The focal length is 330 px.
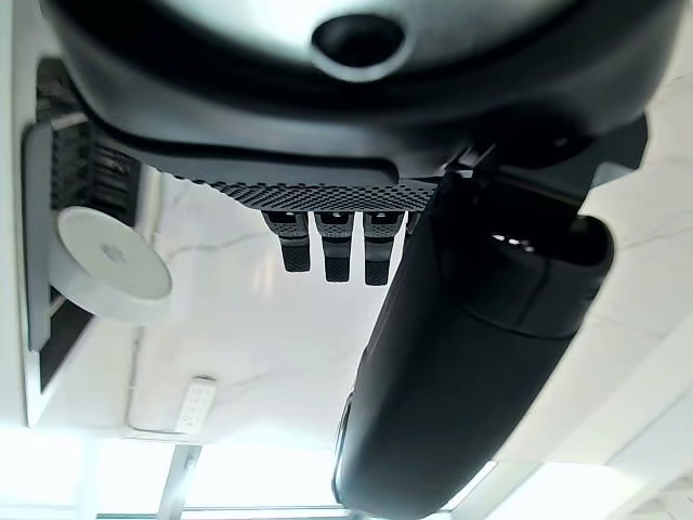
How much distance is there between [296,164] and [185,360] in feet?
3.292

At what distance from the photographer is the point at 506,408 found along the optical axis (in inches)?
2.32

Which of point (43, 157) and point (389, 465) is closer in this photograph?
point (389, 465)

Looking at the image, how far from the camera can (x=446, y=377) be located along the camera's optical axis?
58 mm

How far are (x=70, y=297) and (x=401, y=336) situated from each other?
0.426 metres

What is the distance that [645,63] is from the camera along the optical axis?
0.044 m

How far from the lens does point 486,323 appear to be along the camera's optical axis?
0.052 metres

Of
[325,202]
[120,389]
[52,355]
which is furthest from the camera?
[120,389]

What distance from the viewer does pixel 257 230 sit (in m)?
0.767

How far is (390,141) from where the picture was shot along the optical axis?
0.055 m

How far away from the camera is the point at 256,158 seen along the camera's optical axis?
60 millimetres

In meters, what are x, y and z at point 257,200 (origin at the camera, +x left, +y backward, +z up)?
(0.031, -0.098, 0.021)

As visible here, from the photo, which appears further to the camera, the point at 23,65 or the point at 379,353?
the point at 23,65

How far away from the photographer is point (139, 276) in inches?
16.01

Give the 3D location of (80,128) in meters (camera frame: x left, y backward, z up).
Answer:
(0.386, -0.452, 0.199)

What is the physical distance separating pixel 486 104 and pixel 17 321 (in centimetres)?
36.1

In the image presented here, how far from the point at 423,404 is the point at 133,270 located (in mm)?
452

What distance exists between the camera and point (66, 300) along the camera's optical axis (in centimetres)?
40.6

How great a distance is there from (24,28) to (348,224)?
8.42 inches

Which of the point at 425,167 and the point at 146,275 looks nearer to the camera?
the point at 425,167

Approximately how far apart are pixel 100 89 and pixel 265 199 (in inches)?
1.97

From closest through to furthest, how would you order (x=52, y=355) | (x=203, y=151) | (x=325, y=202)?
1. (x=203, y=151)
2. (x=325, y=202)
3. (x=52, y=355)

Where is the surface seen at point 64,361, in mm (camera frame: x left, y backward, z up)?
(329, -364, -99)
